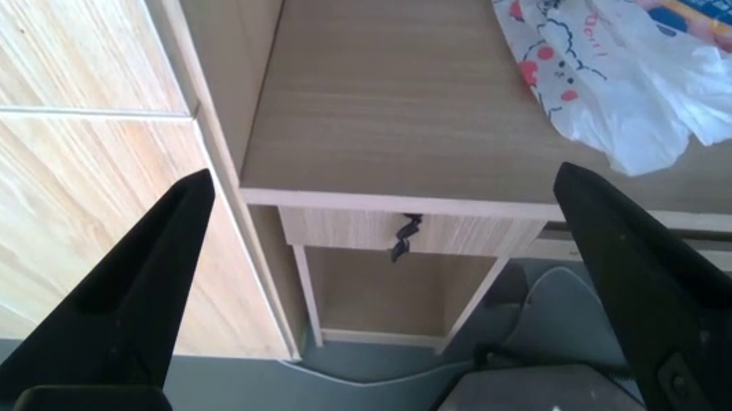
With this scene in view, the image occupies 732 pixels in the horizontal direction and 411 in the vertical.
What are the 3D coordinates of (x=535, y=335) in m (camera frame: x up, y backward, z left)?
(-0.303, -1.068, -0.393)

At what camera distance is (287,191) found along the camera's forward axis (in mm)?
427

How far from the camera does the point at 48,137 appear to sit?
1.138 ft

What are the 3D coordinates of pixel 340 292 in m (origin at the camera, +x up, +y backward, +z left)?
(-0.192, -0.989, 0.057)

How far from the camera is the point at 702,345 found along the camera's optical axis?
0.262 feet

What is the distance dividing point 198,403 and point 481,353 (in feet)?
2.08

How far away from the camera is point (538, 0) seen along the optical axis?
0.50 m

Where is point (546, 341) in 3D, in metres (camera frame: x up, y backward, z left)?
(-0.313, -1.062, -0.415)

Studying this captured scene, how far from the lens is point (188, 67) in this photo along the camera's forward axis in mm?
307

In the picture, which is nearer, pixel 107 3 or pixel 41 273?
pixel 107 3

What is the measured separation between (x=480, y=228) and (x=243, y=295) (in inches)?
13.55

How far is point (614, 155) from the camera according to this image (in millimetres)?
439

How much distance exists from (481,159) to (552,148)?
7.7 cm

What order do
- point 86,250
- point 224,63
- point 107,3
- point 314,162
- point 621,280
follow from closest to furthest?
point 621,280
point 107,3
point 224,63
point 314,162
point 86,250

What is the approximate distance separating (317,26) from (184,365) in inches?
31.93

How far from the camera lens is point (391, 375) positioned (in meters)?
1.01

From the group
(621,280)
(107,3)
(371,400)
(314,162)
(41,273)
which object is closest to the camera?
(621,280)

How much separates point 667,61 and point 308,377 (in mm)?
878

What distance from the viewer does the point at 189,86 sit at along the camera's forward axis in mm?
316

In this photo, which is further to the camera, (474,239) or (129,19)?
(474,239)

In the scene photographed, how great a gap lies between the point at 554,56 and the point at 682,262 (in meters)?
0.44

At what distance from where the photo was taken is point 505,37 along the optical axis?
53.2cm
